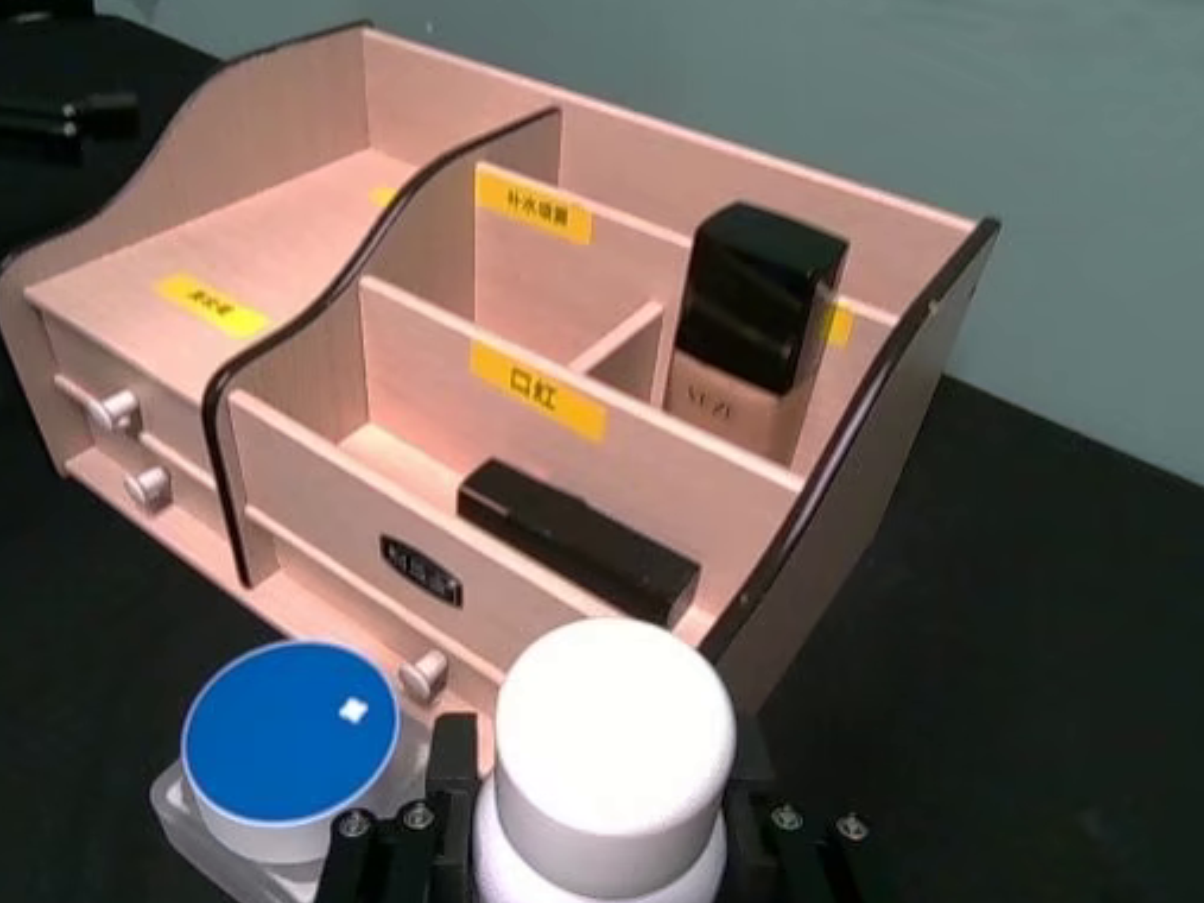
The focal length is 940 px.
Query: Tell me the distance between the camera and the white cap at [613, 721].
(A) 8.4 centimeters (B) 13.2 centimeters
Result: B
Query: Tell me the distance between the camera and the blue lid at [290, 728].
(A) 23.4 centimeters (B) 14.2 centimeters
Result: A
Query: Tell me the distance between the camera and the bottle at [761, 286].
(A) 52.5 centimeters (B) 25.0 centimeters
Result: B
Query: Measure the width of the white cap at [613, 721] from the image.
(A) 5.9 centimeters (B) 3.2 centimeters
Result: B
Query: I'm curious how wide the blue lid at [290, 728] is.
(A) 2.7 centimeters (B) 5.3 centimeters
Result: B
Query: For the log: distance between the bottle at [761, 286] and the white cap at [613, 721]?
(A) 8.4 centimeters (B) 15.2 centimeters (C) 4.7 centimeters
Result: B
